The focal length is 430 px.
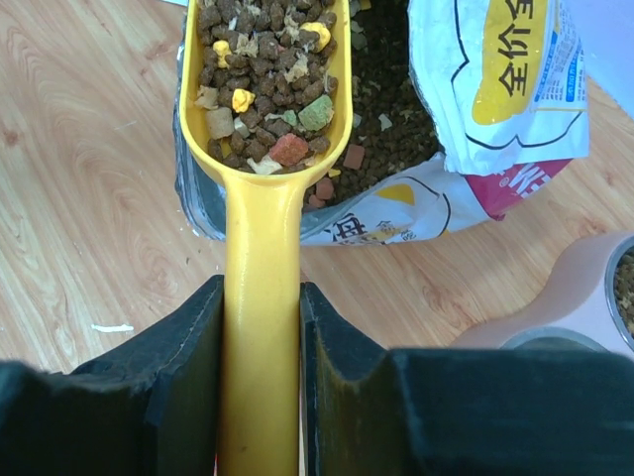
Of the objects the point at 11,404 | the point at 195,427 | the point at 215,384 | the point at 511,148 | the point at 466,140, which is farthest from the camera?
the point at 511,148

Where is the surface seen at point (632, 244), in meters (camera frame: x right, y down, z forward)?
(0.277, 0.006, 0.397)

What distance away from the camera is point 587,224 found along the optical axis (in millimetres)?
460

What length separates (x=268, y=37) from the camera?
0.501 feet

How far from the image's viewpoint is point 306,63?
0.15m

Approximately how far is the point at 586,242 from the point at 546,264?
4.2 centimetres

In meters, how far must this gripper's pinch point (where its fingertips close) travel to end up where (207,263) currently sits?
0.24

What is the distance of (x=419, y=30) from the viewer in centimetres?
18.9

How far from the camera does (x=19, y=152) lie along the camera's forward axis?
370 millimetres

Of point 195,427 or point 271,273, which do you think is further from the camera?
point 271,273

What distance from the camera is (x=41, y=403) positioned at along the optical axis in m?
0.04

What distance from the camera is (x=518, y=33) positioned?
0.690 ft

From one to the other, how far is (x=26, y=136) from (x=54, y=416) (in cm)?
43.4

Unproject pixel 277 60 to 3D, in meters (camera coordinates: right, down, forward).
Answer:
(-0.014, -0.065, 0.154)

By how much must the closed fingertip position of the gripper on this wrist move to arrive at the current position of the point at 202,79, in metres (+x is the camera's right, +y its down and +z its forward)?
(-0.022, -0.074, 0.001)

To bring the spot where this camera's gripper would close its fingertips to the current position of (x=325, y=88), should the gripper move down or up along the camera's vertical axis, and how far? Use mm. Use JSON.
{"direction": "up", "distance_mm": 72}

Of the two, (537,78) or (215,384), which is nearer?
(215,384)

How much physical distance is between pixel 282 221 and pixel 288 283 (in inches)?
0.71

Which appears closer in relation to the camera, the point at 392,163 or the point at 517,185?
the point at 517,185

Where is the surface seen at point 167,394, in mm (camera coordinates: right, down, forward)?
(-24, 25, 67)

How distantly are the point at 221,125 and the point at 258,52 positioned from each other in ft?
0.10

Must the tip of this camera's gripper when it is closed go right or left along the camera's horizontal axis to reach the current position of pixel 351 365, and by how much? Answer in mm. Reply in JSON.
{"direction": "right", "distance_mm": 25}

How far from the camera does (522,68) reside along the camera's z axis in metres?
0.21

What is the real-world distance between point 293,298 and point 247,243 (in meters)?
0.02

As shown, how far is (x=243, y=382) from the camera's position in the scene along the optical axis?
109 millimetres

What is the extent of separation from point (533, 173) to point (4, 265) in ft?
1.37

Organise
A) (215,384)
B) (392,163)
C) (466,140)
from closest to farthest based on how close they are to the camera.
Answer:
(215,384), (466,140), (392,163)
